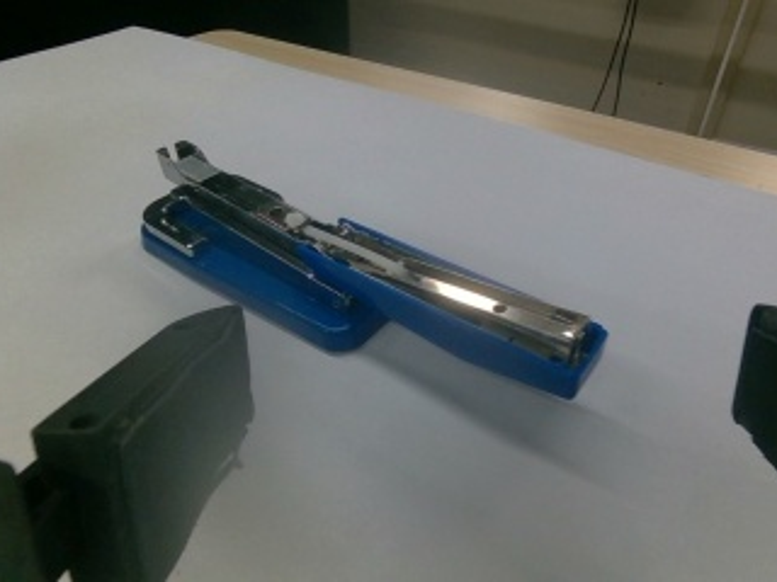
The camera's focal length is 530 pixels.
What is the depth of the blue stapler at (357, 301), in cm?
19.8
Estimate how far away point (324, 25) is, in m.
1.185
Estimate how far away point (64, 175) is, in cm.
29.8
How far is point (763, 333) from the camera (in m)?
0.085
